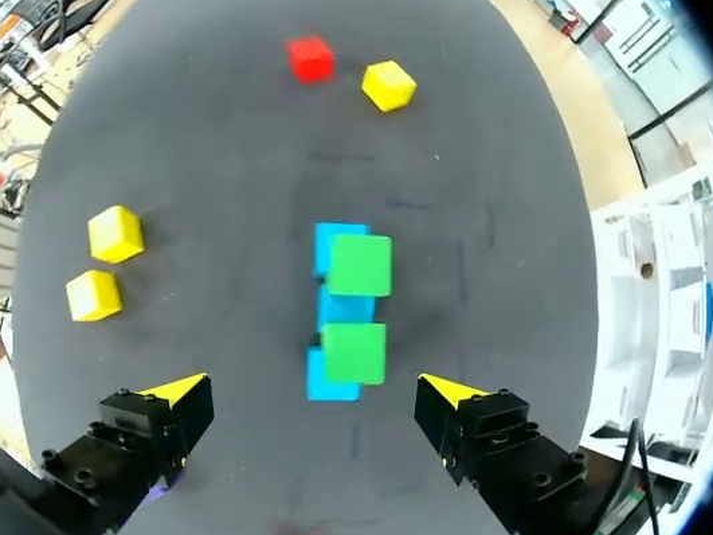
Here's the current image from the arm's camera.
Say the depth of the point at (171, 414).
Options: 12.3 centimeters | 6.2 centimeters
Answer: 6.2 centimeters
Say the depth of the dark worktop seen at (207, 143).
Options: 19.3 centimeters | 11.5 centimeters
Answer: 19.3 centimeters
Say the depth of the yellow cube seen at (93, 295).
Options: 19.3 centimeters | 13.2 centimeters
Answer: 13.2 centimeters
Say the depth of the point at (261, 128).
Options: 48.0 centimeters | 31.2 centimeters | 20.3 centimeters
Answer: 20.3 centimeters
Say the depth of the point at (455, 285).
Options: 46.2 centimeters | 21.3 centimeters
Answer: 21.3 centimeters
